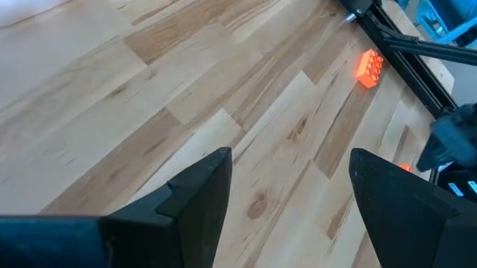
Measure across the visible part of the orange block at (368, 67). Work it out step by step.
Actual size ≈ 4.0 cm
Opposite edges: (360, 65), (381, 72)
Size in the image = √((381 - 360)² + (72 - 65)²) = 22 px
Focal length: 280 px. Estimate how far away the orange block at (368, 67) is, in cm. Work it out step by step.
Depth = focal length · actual size / size in the image = 280 · 4.0 / 22 = 50.9 cm
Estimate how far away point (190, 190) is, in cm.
7.0
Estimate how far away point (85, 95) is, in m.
0.266
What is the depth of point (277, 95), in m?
0.387
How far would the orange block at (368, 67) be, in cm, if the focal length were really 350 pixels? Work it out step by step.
Depth = focal length · actual size / size in the image = 350 · 4.0 / 22 = 63.6 cm
